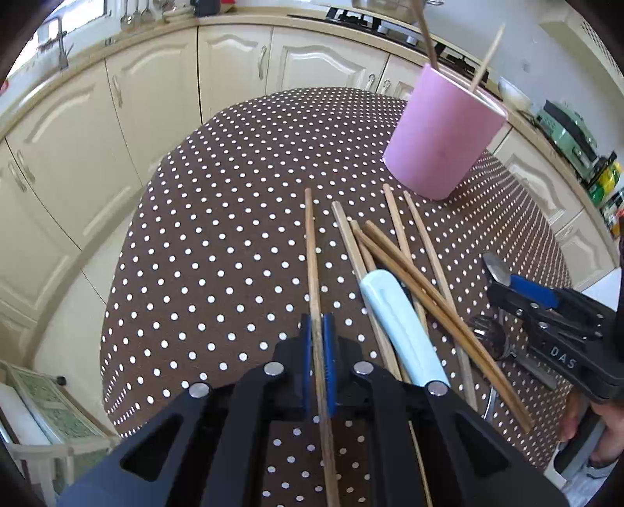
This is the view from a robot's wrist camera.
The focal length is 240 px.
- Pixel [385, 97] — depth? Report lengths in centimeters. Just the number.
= 33.7
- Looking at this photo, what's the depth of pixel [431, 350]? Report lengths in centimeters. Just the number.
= 12.2
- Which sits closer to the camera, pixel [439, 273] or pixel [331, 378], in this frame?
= pixel [331, 378]
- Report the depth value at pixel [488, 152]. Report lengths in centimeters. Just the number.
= 33.9
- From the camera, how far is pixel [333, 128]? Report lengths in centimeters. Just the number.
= 23.9
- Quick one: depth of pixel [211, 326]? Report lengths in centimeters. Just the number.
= 12.2
